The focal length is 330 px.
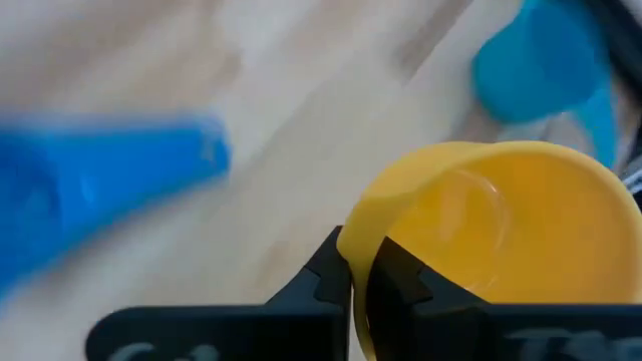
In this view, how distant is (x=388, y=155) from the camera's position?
0.24m

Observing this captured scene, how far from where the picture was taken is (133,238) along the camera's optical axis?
0.17m

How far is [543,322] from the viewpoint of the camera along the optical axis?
0.115ft

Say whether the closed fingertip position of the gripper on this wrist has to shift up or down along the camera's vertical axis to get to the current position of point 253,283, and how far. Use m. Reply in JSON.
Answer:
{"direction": "down", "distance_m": 0.037}

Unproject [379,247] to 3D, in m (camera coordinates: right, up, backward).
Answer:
(0.014, -0.016, -0.084)

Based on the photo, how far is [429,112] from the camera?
25.9 centimetres

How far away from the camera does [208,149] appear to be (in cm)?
16.7

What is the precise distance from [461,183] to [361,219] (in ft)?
0.18

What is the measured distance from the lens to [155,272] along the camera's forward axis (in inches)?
6.57

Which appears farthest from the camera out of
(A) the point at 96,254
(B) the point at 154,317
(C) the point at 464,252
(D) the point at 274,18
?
(D) the point at 274,18

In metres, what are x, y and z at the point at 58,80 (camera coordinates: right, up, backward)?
(-0.137, 0.053, -0.166)

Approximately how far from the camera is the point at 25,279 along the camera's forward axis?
144mm

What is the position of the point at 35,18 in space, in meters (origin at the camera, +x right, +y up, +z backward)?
(-0.150, 0.086, -0.168)

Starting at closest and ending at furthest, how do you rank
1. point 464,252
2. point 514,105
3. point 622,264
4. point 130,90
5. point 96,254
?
point 622,264
point 464,252
point 96,254
point 130,90
point 514,105

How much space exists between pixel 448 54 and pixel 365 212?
246mm

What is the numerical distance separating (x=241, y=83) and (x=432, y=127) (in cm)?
14.9

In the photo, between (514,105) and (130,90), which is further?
(514,105)

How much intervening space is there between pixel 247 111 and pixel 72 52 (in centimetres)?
9.5

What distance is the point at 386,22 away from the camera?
0.26 meters

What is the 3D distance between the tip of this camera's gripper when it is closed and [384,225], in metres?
0.03

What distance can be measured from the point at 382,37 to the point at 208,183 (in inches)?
6.90

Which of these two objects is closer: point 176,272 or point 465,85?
point 176,272

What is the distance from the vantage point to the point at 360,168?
22.5cm

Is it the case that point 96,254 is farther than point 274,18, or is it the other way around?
point 274,18

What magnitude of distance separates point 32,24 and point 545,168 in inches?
9.56

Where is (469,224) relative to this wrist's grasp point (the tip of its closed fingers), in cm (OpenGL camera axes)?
(4.7, 0.3, -1.6)

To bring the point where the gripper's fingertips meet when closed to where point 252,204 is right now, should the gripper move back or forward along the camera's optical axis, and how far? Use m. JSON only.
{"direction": "forward", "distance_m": 0.083}
